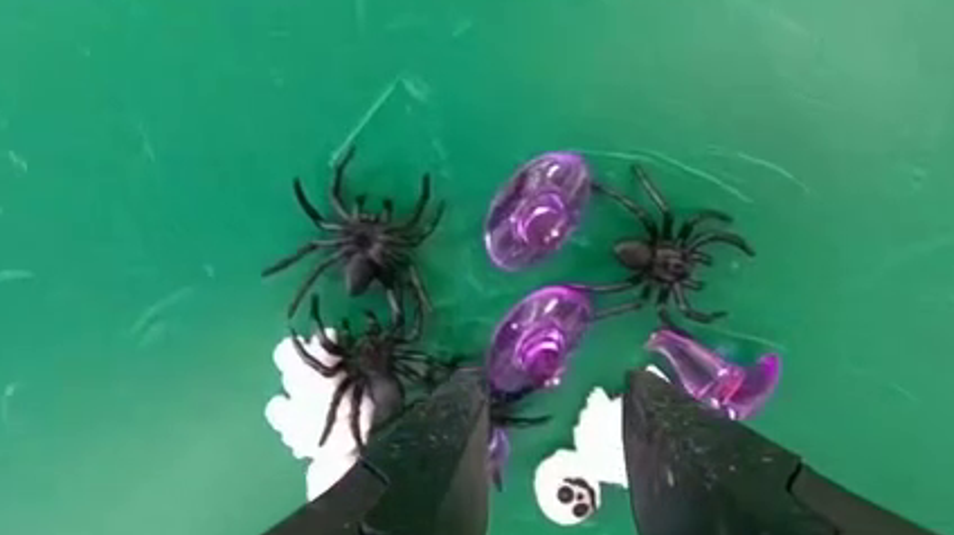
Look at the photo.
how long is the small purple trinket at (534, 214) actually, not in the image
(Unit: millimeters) Roughly 25 millimeters at its longest.
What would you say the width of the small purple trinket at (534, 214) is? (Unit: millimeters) 15 millimeters, roughly.
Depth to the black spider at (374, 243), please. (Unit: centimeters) It's about 13.3 centimeters away.
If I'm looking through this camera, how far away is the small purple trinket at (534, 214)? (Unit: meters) 0.134 meters or so.
